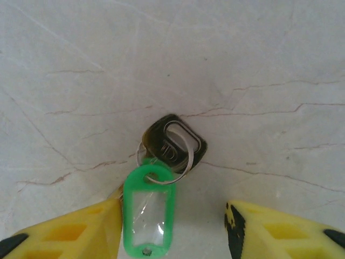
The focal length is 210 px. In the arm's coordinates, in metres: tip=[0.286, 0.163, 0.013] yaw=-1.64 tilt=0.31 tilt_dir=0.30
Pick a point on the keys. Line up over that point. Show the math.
Keys: pixel (171, 144)
Spot straight below the gripper: (173, 210)
Gap right in the image ~ 0.000 m
Gap up in the image ~ 0.030 m
Image right, in the arm's axes = (cos(yaw), sin(yaw)) = (cos(-1.64), sin(-1.64)) = (-0.069, -0.998)
Image up, in the arm's axes = (-sin(yaw), cos(yaw)) = (0.998, -0.069)
Move = gap right * image right + gap up * image up = 0.000 * (-0.069, -0.998) + 0.030 * (0.998, -0.069) = (0.030, -0.002) m
New position = tip + move = (0.286, 0.163) + (0.030, -0.002) = (0.316, 0.161) m
Distance to move = sqrt(0.030**2 + (-0.002)**2) = 0.030 m
Lined up already (within 0.02 m)? 0.030 >= 0.02, so no
